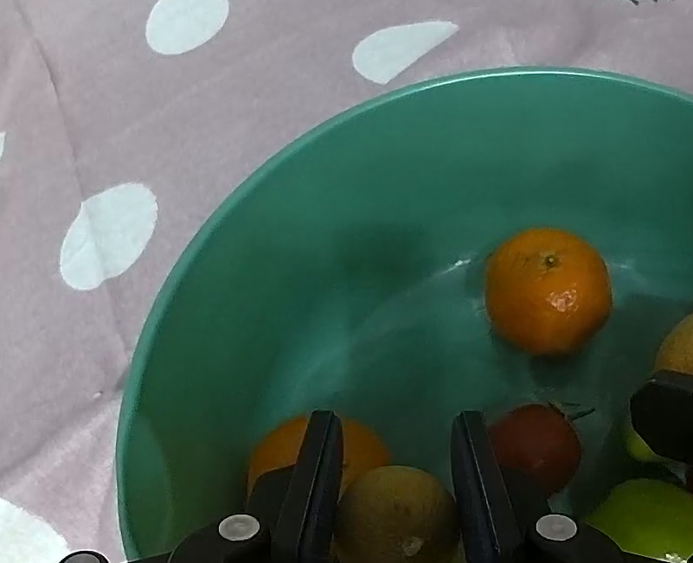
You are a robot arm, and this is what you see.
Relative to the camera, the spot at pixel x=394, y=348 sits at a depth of 0.190 m.
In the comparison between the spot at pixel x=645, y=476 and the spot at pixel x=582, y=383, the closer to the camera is the spot at pixel x=645, y=476.
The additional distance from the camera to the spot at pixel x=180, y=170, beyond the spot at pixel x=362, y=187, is 0.113 m.
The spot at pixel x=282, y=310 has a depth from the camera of 0.171 m.
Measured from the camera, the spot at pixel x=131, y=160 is 0.300 m away.
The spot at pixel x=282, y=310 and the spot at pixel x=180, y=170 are 0.152 m apart.
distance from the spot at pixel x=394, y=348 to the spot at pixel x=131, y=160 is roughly 0.210 m
